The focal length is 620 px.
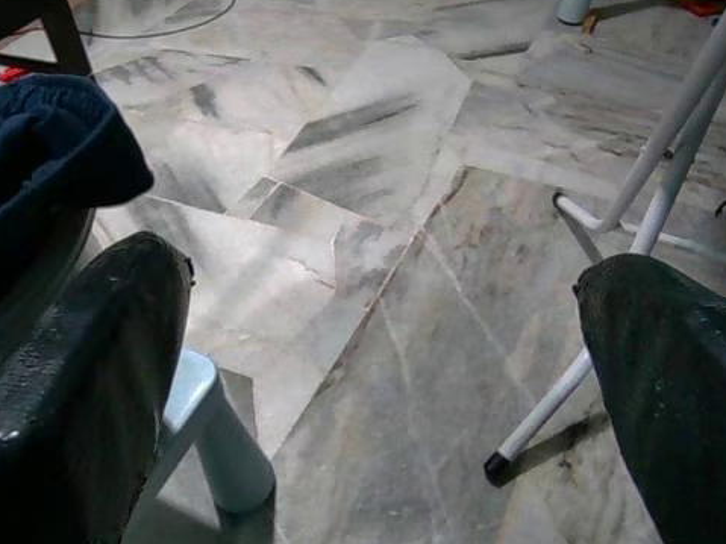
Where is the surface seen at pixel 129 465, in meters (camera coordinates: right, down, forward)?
(-0.029, 0.024, 0.074)

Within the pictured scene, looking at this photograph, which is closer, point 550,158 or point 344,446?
point 344,446

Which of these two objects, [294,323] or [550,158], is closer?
[294,323]

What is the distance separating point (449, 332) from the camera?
38.08 inches

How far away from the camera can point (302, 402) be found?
2.891 ft

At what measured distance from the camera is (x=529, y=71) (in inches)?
58.06

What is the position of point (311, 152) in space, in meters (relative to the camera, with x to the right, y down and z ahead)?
(-0.106, -0.245, 1.255)

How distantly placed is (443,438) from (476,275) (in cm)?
30.4

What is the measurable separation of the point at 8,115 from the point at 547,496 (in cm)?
74.8

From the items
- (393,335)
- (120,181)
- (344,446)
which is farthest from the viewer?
(393,335)

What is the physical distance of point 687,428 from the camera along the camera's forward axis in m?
0.076

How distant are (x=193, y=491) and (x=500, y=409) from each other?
1.427 feet

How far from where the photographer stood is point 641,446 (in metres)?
0.086

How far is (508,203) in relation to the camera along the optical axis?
116.2 centimetres

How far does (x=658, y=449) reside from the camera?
3.21 inches

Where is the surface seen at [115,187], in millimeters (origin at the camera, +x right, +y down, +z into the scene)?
(-133, -46, 326)

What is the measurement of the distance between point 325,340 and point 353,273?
142mm

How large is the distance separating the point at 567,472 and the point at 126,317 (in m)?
0.859

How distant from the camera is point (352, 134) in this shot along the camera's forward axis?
1.297 metres

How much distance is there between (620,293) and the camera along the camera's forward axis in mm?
91

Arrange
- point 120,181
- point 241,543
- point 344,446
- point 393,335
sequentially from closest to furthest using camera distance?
point 120,181
point 241,543
point 344,446
point 393,335

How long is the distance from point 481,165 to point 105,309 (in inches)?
47.80

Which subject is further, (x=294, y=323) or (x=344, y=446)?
(x=294, y=323)
